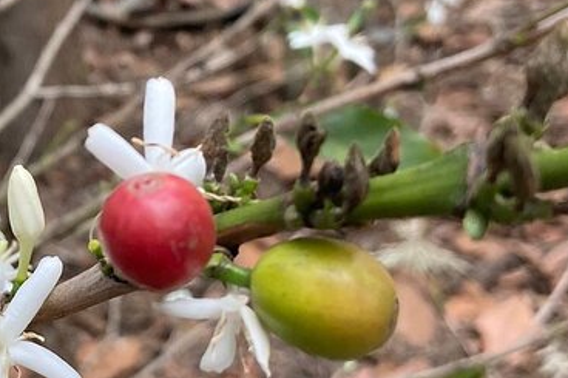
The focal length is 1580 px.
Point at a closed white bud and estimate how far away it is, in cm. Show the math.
Position in the image: (25, 207)
Edges: (19, 165), (31, 246)
Apparent span = sqrt((31 - 19)**2 + (246 - 165)**2) = 82 px
Actual span ~ 1.0 cm
Distance = focal length * actual span / apparent span = 1580 * 1.0 / 82 = 19.3 cm
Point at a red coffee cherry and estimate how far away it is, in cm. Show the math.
Position in the image: (156, 230)
Edges: (124, 181), (190, 280)
Apparent span = sqrt((190 - 124)**2 + (280 - 181)**2) = 119 px
Actual span ~ 1.3 cm
Distance = focal length * actual span / apparent span = 1580 * 1.3 / 119 = 17.3 cm
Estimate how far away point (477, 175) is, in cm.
17.3
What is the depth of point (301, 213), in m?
0.181
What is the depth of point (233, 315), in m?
0.211
